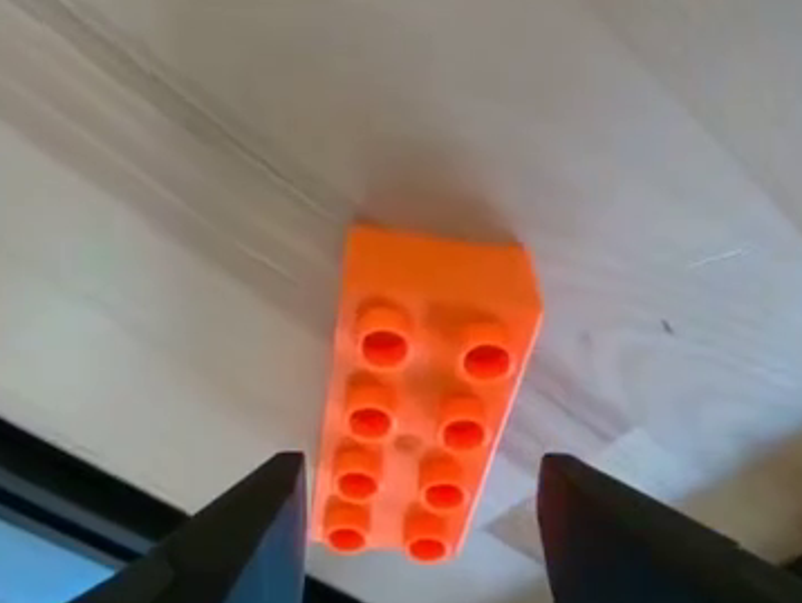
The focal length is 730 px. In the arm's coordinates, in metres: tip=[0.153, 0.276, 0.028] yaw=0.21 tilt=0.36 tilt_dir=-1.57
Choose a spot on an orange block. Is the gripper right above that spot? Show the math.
Orange block: pixel (437, 321)
Spot straight below the gripper: (439, 366)
Error right in the image ~ 0.000 m
Error up in the image ~ 0.008 m
Image right, in the arm's axes = (cos(yaw), sin(yaw)) = (cos(0.21), sin(0.21)) = (0.978, 0.208)
Image up, in the arm's axes = (-sin(yaw), cos(yaw)) = (-0.208, 0.978)
Move = error right * image right + error up * image up = 0.000 * (0.978, 0.208) + 0.008 * (-0.208, 0.978) = (-0.002, 0.008) m
Goal = tip + move = (0.153, 0.276) + (-0.002, 0.008) = (0.151, 0.284) m
Distance to move = sqrt((-0.002)**2 + 0.008**2) = 0.008 m
Lined up (within 0.02 m)? 0.008 < 0.02, so yes
